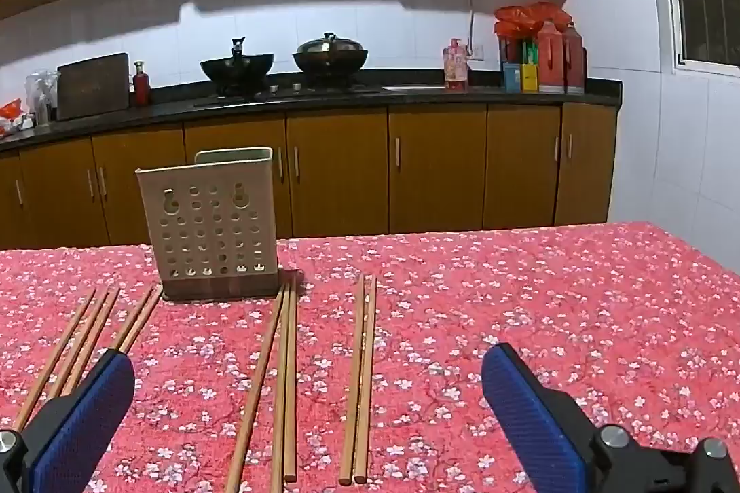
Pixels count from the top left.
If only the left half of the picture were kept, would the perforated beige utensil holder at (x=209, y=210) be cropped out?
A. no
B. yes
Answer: A. no
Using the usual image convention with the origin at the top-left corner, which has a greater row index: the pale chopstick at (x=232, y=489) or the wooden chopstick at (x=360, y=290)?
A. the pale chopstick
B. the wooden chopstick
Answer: A. the pale chopstick
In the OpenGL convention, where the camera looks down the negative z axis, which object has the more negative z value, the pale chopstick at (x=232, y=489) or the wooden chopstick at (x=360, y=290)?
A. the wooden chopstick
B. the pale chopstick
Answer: A. the wooden chopstick
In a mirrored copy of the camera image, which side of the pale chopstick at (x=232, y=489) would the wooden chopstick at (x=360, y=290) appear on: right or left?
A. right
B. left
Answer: B. left
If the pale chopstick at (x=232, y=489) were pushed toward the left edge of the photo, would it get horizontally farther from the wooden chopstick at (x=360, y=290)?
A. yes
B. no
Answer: A. yes
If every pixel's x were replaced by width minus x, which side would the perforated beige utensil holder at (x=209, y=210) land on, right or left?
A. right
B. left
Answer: A. right
